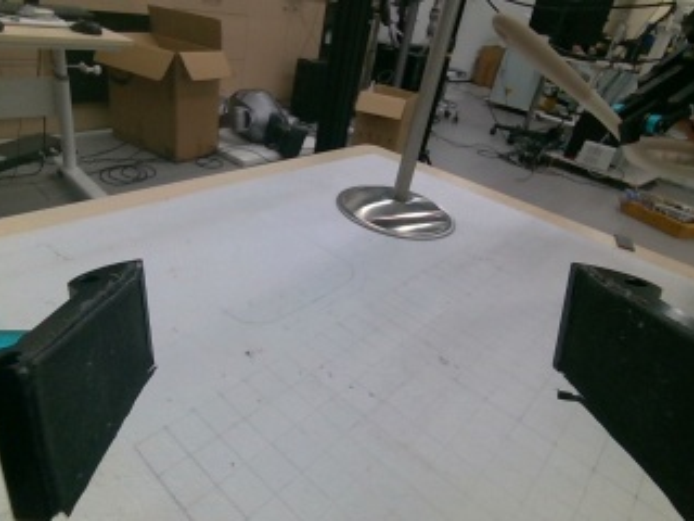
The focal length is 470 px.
[INFO] distance from camera to the surface at <367, 103>: 2.832 m
[INFO] camera depth of the surface at <187, 411>: 0.276 m
[INFO] camera depth of the surface at <404, 485>: 0.265 m
[INFO] depth of the surface at <651, 159>: 0.478 m
[INFO] depth to the surface at <20, 40>: 1.238 m
[INFO] farther target (the surface at <452, 126>, the surface at <5, 454>): the surface at <452, 126>
[INFO] line length the surface at <452, 126> to the surface at <187, 411>: 3.967 m
